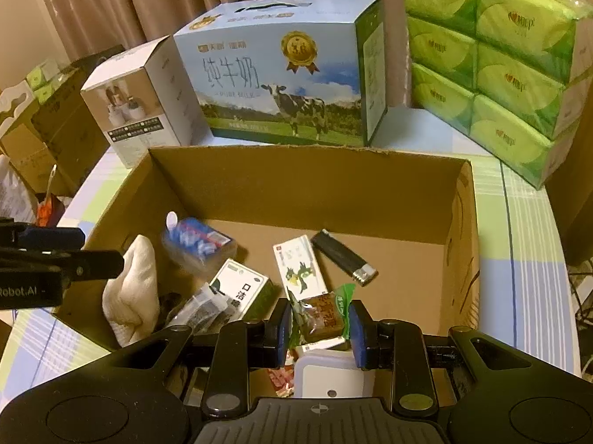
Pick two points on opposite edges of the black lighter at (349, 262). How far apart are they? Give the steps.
Real size ≈ 8.1 cm
Opposite edges: (315, 234), (372, 280)
Size in pixels = √((372 − 315)² + (280 − 234)²) = 73 px
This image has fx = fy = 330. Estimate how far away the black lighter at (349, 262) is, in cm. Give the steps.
Depth = focal length × real size / size in pixels = 330 × 8.1 / 73 = 36.6 cm
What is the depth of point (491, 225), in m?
0.350
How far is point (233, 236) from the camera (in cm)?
39.2
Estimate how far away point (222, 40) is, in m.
0.360
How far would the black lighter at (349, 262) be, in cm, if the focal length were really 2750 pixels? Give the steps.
Depth = focal length × real size / size in pixels = 2750 × 8.1 / 73 = 305.1 cm
